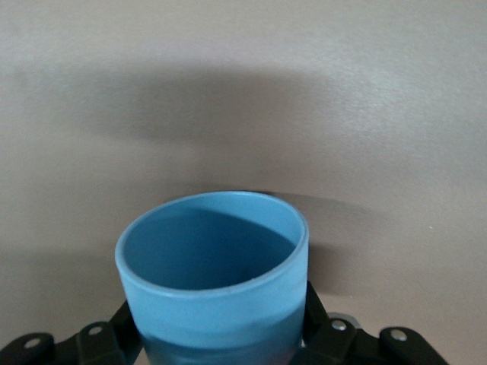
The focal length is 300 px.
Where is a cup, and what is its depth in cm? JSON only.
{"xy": [211, 264], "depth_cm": 16.0}
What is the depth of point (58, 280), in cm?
17.8
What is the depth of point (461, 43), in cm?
12.1
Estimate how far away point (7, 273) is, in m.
0.180
